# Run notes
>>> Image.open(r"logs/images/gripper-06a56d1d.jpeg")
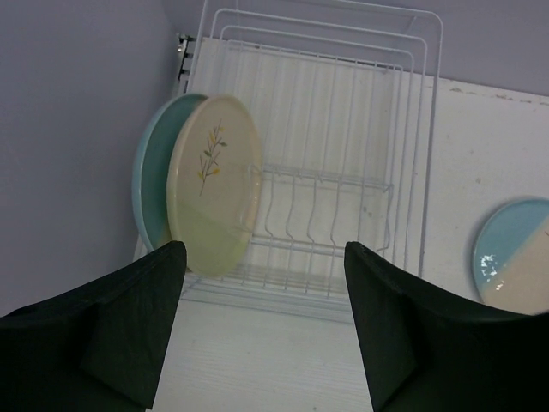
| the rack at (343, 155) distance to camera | 20 inches. |
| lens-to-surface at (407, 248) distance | 19 inches. |
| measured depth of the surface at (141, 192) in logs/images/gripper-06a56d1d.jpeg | 12 inches. |
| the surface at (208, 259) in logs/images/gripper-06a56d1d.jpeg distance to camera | 15 inches. |
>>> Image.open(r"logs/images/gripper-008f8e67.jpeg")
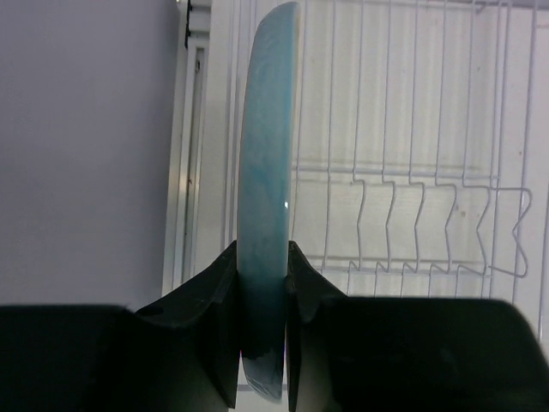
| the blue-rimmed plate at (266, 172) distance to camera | 4 inches. |
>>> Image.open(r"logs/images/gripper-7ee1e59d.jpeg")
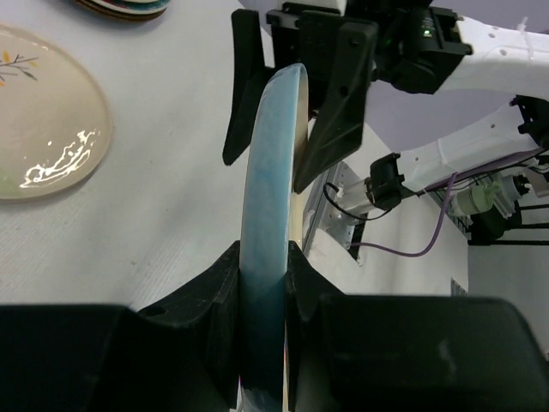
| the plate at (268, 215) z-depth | 4 inches. |
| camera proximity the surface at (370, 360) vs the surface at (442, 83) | The surface at (370, 360). |
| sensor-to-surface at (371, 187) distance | 25 inches. |
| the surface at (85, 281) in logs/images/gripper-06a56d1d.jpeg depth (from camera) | 16 inches. |
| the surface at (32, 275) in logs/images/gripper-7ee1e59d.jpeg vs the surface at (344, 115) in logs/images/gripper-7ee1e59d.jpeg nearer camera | The surface at (344, 115) in logs/images/gripper-7ee1e59d.jpeg. |
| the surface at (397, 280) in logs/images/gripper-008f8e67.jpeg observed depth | 15 inches. |
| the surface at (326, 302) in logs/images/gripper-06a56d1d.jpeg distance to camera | 19 inches. |
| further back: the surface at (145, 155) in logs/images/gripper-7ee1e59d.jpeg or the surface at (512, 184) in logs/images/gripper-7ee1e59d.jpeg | The surface at (512, 184) in logs/images/gripper-7ee1e59d.jpeg. |
